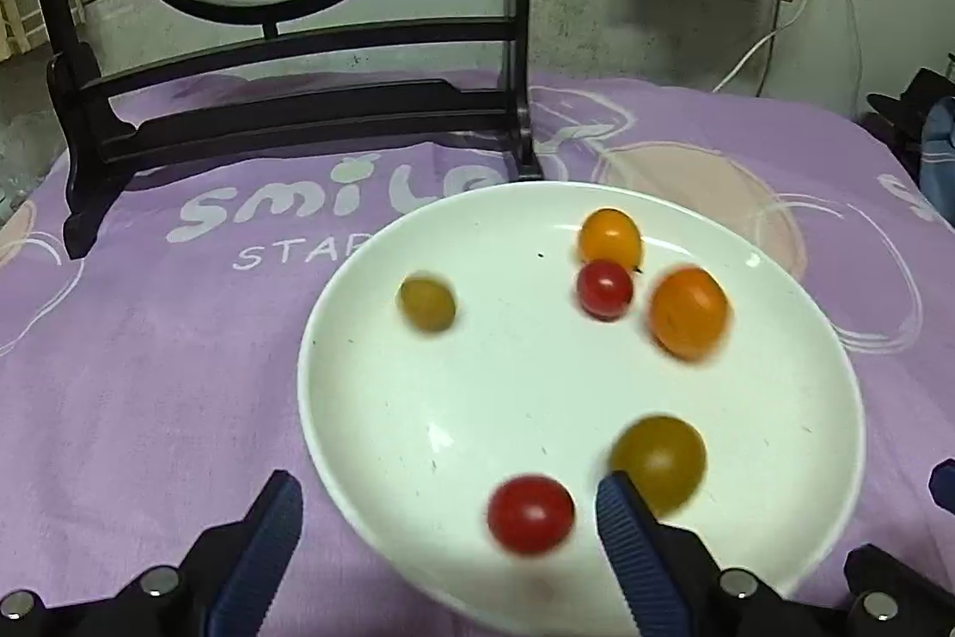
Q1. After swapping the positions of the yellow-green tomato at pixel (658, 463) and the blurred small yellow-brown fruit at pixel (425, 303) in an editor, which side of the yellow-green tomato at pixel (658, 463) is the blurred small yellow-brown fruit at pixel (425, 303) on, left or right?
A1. Right.

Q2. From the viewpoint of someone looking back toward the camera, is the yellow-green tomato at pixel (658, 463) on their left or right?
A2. Left.

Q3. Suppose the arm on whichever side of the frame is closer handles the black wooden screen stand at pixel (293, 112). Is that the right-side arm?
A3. No.

